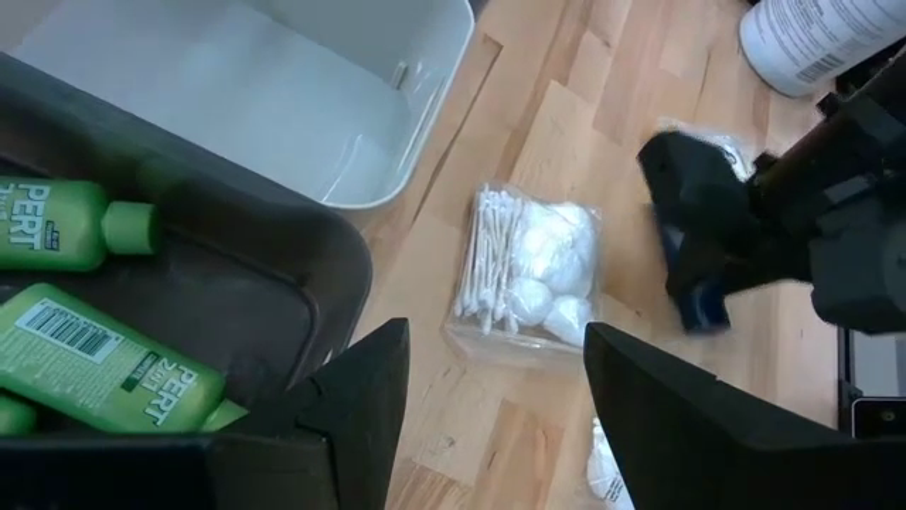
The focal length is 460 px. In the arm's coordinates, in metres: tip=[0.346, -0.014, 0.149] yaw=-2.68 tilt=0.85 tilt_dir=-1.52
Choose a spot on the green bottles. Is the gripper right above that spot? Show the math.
Green bottles: pixel (99, 360)
Spot straight below the gripper: (364, 402)
Gap right in the image: about -0.105 m
Gap up in the image: about 0.006 m
Image right, in the arm's axes = (cos(yaw), sin(yaw)) = (cos(-2.68), sin(-2.68)) = (-0.895, -0.445)
Image up, in the arm's axes = (-sin(yaw), cos(yaw)) = (0.445, -0.895)
Move = gap right * image right + gap up * image up = -0.105 * (-0.895, -0.445) + 0.006 * (0.445, -0.895) = (0.097, 0.041) m
Target = tip + move = (0.346, -0.014) + (0.097, 0.041) = (0.443, 0.027) m
Distance to move = sqrt(0.097^2 + 0.041^2) = 0.105 m
Lined up (within 0.02 m)? 0.105 >= 0.02, so no
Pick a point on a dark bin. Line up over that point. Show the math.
Dark bin: pixel (305, 276)
Spot straight below the gripper: (364, 402)
Gap right in the image: about -0.036 m
Gap up in the image: about 0.055 m
Image right, in the arm's axes = (cos(yaw), sin(yaw)) = (cos(-2.68), sin(-2.68)) = (-0.895, -0.445)
Image up, in the arm's axes = (-sin(yaw), cos(yaw)) = (0.445, -0.895)
Move = gap right * image right + gap up * image up = -0.036 * (-0.895, -0.445) + 0.055 * (0.445, -0.895) = (0.057, -0.033) m
Target = tip + move = (0.346, -0.014) + (0.057, -0.033) = (0.403, -0.047) m
Distance to move = sqrt(0.057^2 + (-0.033)^2) = 0.066 m
Lined up already (within 0.02 m)? 0.066 >= 0.02, so no
